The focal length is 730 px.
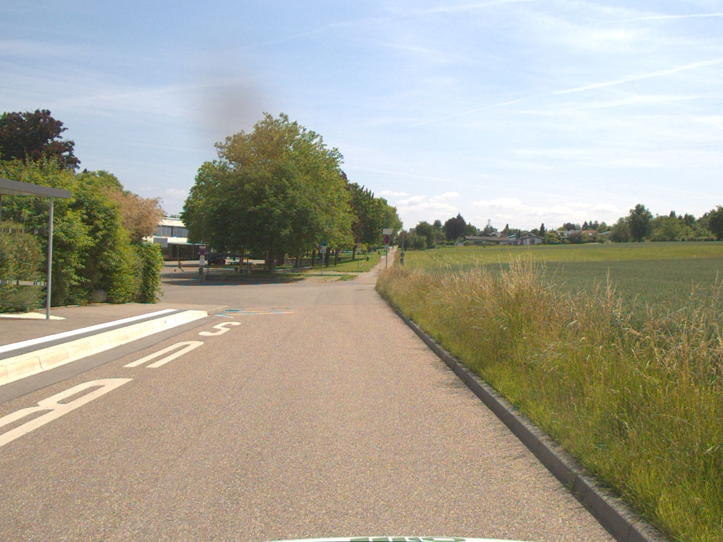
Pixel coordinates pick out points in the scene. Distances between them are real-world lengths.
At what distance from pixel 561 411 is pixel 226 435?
2964 millimetres

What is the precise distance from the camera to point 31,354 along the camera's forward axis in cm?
1051

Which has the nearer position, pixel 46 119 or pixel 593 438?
pixel 593 438

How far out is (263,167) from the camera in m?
78.1

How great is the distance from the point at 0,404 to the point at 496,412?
528 cm

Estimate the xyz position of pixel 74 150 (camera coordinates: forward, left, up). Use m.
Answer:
(61.38, 24.09, 9.62)

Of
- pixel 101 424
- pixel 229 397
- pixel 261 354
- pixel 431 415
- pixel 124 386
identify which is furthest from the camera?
pixel 261 354

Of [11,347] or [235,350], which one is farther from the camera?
[235,350]

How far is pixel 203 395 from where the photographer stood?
859 centimetres

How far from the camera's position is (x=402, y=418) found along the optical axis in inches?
292

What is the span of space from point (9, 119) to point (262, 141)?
25.4 meters

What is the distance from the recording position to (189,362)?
452 inches

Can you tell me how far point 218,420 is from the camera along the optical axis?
723 centimetres

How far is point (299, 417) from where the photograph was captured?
24.3ft

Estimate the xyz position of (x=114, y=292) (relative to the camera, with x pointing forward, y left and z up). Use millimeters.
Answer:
(23862, 8059, -666)

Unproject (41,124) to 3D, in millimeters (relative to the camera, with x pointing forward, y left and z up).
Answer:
(59402, 25942, 11322)

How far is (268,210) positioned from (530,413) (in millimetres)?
60263

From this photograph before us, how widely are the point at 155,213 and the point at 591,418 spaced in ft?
81.5

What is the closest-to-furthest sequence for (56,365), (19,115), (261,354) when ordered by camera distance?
1. (56,365)
2. (261,354)
3. (19,115)

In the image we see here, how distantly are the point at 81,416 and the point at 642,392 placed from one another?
17.1 ft

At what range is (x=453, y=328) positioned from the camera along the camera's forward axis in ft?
43.7

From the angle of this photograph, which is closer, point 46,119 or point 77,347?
point 77,347

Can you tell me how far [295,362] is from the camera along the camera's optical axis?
458 inches
